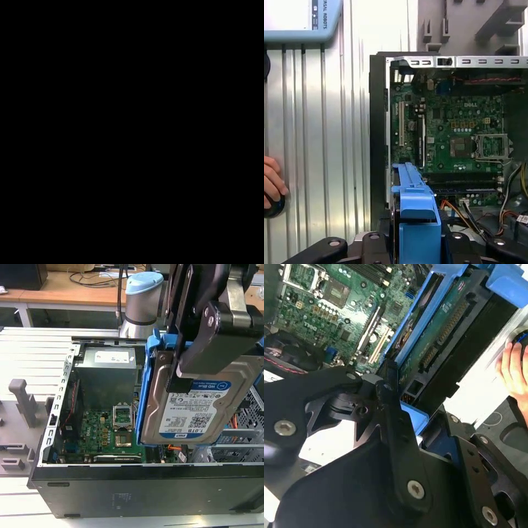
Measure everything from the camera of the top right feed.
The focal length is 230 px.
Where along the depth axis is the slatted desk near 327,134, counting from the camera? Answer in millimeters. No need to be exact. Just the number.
479
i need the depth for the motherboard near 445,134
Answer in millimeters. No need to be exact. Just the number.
463
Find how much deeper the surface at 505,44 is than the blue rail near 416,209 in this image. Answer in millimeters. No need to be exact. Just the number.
362
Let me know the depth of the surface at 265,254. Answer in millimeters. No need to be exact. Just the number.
472
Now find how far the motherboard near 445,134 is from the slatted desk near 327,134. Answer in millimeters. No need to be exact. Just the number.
238
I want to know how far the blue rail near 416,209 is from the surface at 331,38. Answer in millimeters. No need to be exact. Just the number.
456
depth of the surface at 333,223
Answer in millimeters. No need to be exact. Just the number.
476
